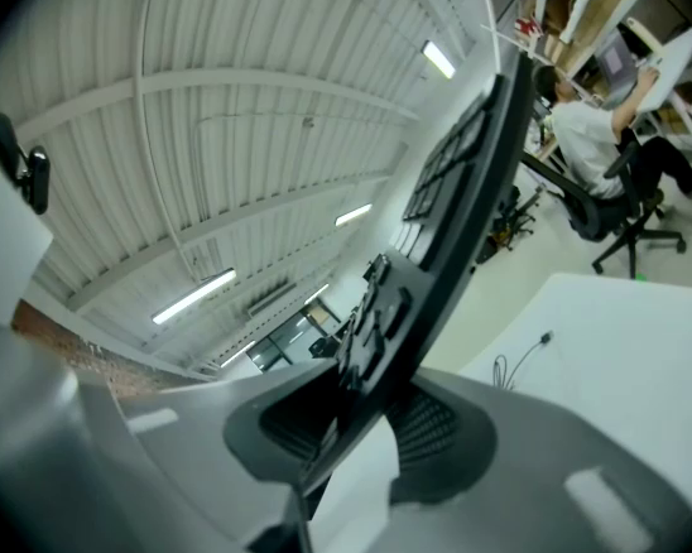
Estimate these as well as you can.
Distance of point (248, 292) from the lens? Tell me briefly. The depth is 3.55 m.
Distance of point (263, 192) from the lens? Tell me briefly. The depth is 2.24 m.
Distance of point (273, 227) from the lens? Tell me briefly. The depth is 2.93 m.
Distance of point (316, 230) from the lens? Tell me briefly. The depth is 4.04 m.
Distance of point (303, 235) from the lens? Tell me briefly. The depth is 3.81 m.
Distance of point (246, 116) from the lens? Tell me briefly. The depth is 1.32 m.
